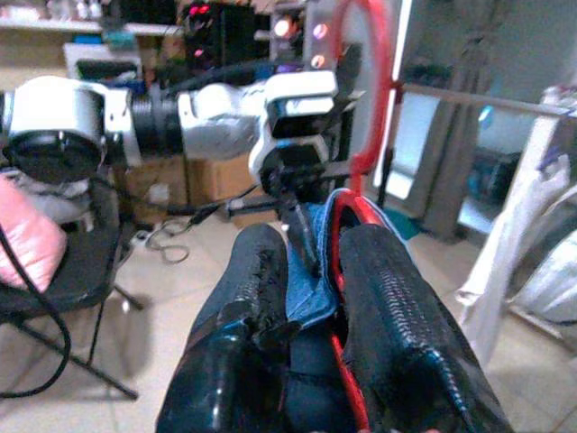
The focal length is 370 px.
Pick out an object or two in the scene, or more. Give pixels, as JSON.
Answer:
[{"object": "red hanger", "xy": [360, 135]}]

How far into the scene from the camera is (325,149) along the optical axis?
0.898 feet

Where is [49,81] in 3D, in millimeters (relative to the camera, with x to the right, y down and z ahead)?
(-186, -102, 279)

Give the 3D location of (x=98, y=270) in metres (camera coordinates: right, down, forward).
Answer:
(-0.502, 0.151, 0.951)

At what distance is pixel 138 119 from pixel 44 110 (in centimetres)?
6.5

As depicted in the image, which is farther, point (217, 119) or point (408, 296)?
point (217, 119)

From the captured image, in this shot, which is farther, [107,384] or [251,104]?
[107,384]

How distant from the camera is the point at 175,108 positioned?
0.303 meters

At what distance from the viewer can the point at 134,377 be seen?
1.043 meters

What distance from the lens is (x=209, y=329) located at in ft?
0.199

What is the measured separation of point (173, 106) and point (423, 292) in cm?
28.7

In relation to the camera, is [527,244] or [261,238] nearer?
[261,238]

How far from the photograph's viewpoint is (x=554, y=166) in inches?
26.69

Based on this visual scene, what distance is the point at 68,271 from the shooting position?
37.04 inches

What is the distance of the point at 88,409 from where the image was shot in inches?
38.03

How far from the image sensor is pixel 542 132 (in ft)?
3.516

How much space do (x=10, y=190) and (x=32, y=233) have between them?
119 mm
